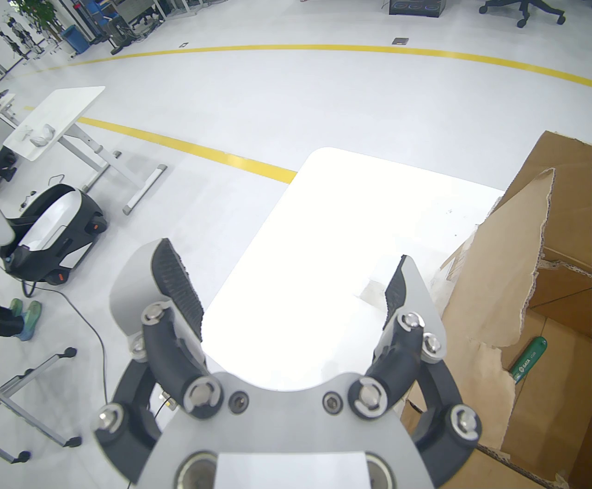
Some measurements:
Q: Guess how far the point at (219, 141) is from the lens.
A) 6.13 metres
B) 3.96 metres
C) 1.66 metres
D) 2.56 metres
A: C
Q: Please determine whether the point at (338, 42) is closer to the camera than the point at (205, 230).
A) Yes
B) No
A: B
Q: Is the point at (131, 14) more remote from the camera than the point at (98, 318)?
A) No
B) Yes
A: B
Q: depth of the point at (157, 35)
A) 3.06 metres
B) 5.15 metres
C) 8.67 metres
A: A
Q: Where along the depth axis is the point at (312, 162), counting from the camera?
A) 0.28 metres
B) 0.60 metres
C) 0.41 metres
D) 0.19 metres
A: B
